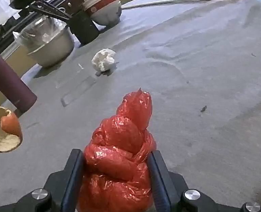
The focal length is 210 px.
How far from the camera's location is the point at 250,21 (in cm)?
31.5

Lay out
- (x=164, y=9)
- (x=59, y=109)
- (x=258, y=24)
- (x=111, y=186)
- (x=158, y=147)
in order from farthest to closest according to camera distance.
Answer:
1. (x=164, y=9)
2. (x=59, y=109)
3. (x=258, y=24)
4. (x=158, y=147)
5. (x=111, y=186)

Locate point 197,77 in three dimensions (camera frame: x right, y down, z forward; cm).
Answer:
(9.8, -4.1, 29.1)

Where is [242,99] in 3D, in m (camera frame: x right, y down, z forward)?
(0.134, -0.007, 0.224)

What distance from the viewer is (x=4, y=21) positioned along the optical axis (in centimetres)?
127.5

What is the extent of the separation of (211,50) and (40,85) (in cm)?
48.1

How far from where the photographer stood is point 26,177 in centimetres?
30.9

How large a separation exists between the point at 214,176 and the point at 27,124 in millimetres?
411

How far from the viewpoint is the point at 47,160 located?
317 millimetres

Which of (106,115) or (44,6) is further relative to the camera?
(44,6)

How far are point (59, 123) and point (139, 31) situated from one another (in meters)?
0.299

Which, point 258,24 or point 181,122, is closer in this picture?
point 181,122

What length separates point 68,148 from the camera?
0.315 metres

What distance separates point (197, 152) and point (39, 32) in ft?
1.883

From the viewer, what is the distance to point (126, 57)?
439 millimetres

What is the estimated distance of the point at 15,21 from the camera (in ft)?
3.404

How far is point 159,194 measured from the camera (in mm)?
87
